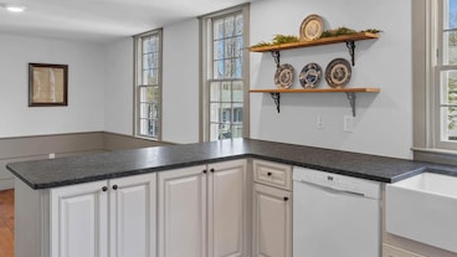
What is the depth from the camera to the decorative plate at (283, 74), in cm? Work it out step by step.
Edge pixels: (284, 63), (284, 88)
Actual size across the line of sight ≈ 23.5 cm
Apparent size = 88 − 63 = 25 px
Focal length ≈ 380 px
Distance from the camera = focal length × actual size ÷ apparent size = 380 × 23.5 ÷ 25 = 357.2 cm
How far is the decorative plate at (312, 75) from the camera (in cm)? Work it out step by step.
Edge pixels: (310, 62), (310, 88)
Actual size across the line of sight ≈ 22.3 cm
Apparent size = 88 − 62 = 26 px
Distance from the camera = focal length × actual size ÷ apparent size = 380 × 22.3 ÷ 26 = 325.9 cm
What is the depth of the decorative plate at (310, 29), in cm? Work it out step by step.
Edge pixels: (311, 14), (311, 40)
Actual size across the line of sight ≈ 23.0 cm
Apparent size = 40 − 14 = 26 px
Distance from the camera = focal length × actual size ÷ apparent size = 380 × 23.0 ÷ 26 = 336.2 cm
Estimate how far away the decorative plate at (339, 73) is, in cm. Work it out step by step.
Edge pixels: (338, 57), (338, 88)
Actual size across the line of sight ≈ 24.8 cm
Apparent size = 88 − 57 = 31 px
Distance from the camera = focal length × actual size ÷ apparent size = 380 × 24.8 ÷ 31 = 304.0 cm
